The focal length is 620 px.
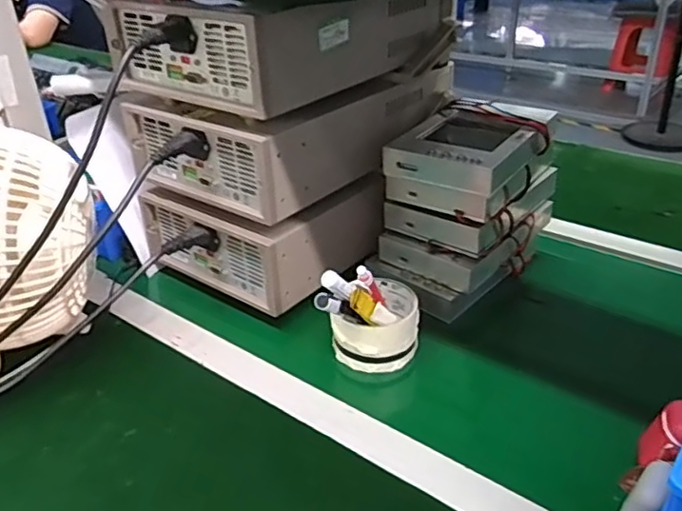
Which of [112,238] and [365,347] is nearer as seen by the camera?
[365,347]

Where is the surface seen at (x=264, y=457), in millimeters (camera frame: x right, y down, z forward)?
(-63, 167, 513)

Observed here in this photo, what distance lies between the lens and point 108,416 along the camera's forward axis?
569 mm

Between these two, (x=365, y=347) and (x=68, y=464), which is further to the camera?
(x=365, y=347)

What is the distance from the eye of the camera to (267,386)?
0.599 metres

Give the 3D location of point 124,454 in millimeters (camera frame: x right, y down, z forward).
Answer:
(-183, 168, 528)

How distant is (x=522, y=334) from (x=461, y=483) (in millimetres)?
332

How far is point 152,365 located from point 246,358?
0.094 meters

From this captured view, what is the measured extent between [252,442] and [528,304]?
1.362 feet

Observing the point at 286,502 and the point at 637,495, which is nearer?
the point at 637,495

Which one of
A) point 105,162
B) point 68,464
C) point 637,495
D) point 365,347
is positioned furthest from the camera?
point 105,162

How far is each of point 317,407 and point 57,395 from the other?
249 millimetres

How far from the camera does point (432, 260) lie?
2.281 feet

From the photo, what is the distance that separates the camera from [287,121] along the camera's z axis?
0.600 m

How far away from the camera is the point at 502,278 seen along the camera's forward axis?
749 mm

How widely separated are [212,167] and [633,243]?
576mm

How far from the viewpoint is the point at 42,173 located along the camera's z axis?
0.587 m

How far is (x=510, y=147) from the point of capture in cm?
64.4

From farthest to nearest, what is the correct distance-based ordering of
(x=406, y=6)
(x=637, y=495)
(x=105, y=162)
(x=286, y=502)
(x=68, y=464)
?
1. (x=105, y=162)
2. (x=406, y=6)
3. (x=68, y=464)
4. (x=286, y=502)
5. (x=637, y=495)

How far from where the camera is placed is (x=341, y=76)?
24.85 inches

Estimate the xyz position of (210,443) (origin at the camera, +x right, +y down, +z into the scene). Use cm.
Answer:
(-11.1, 16.0, 53.1)

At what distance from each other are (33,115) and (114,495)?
0.426 meters

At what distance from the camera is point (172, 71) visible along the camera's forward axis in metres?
0.617
